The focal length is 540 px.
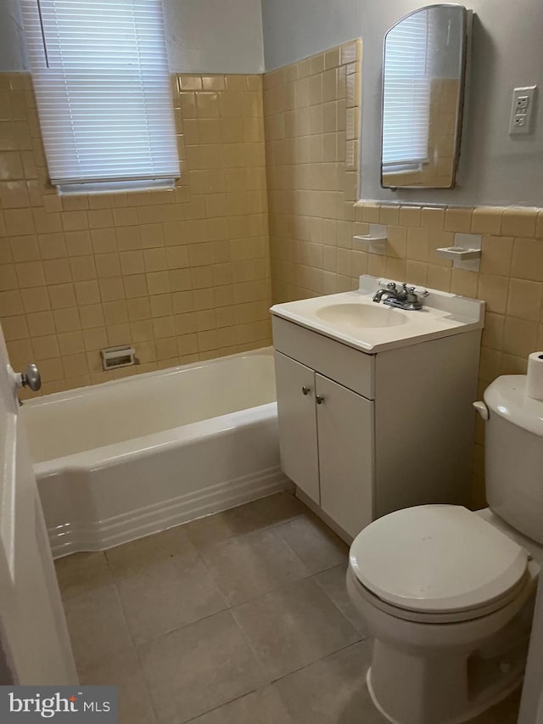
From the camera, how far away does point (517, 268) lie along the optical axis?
1562 millimetres

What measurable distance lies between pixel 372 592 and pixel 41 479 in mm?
1275

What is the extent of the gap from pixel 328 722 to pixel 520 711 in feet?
1.65

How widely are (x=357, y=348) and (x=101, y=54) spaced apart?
1810mm

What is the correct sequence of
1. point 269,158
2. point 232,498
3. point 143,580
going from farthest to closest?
1. point 269,158
2. point 232,498
3. point 143,580

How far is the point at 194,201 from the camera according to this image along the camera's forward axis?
2.70m

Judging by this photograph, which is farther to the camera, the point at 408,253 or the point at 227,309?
the point at 227,309

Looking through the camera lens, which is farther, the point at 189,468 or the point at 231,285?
the point at 231,285

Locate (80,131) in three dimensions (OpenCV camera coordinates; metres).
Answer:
(-0.84, -1.02, 2.38)

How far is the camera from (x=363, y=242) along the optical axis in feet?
6.91

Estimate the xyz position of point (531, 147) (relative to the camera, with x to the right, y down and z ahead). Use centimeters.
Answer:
(71, -58, 147)

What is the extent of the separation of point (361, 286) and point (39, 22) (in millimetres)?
1708

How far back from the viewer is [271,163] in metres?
2.76

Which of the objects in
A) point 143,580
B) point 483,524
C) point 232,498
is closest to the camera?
point 483,524

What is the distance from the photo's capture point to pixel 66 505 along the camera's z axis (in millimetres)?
2033

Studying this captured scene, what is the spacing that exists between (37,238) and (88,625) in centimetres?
162

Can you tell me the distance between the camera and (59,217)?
8.00 feet

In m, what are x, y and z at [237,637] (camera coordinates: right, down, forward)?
(-0.11, 0.84, 1.66)

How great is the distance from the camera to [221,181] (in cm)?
274

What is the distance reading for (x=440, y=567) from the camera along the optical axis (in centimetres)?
129

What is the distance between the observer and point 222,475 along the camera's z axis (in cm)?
225

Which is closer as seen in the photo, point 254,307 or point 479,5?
point 479,5

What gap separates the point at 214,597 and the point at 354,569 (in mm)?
679
